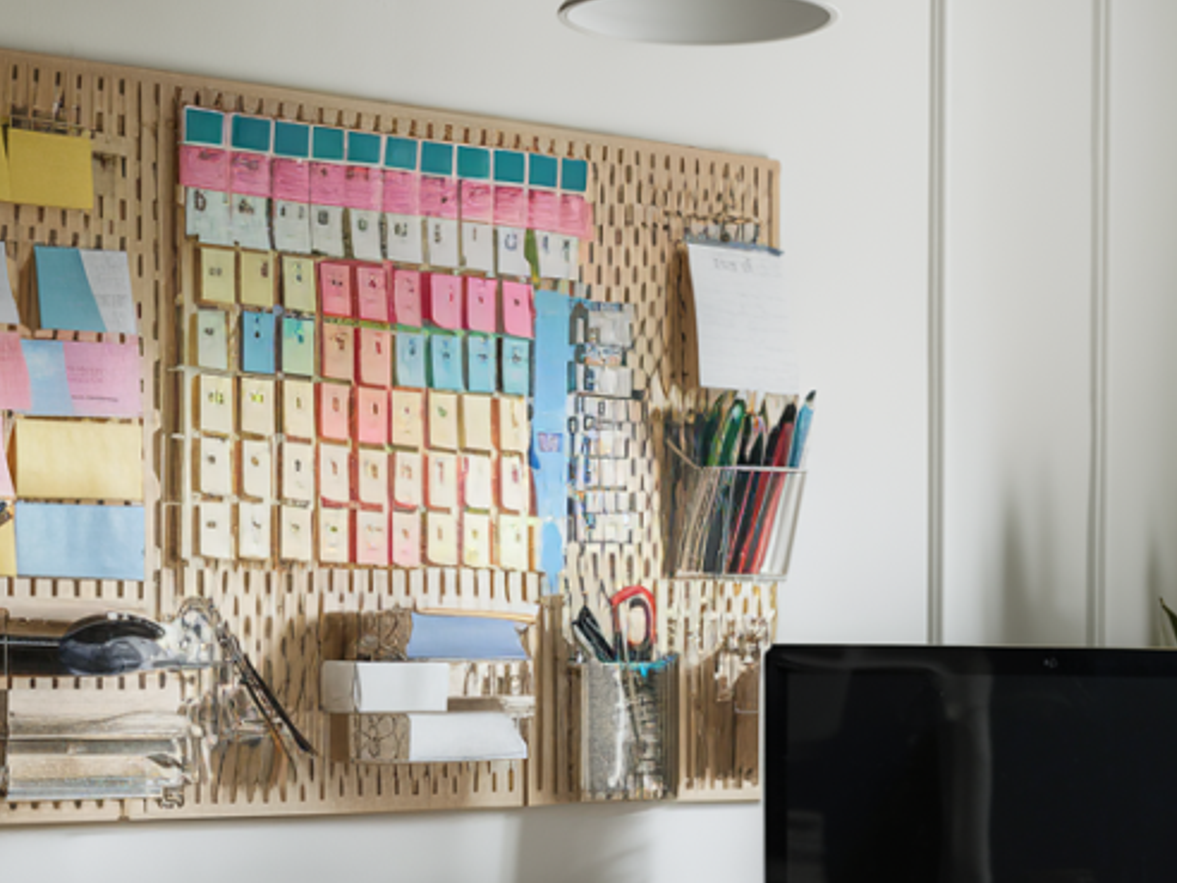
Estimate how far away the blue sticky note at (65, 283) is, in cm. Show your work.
Edge pixels: (70, 247), (70, 330)
True size ≈ 8.1 cm
Size in the image = 330 - 247 = 83 px
Focal length ≈ 2450 px
Depth = focal length × true size / size in the image = 2450 × 8.1 / 83 = 239.1 cm
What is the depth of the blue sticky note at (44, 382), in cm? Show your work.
Edge pixels: (42, 339), (52, 415)
True size ≈ 7.5 cm
Size in the image = √((52 - 42)² + (415 - 339)²) = 77 px
Depth = focal length × true size / size in the image = 2450 × 7.5 / 77 = 238.6 cm
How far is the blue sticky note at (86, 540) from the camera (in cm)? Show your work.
Edge pixels: (14, 539), (144, 542)
True size ≈ 12.8 cm
Size in the image = √((144 - 14)² + (542 - 539)²) = 130 px
Depth = focal length × true size / size in the image = 2450 × 12.8 / 130 = 241.2 cm
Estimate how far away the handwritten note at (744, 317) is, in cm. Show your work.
Edge pixels: (738, 245), (750, 389)
True size ≈ 17.0 cm
Size in the image = √((750 - 738)² + (389 - 245)²) = 144 px
Depth = focal length × true size / size in the image = 2450 × 17.0 / 144 = 289.2 cm
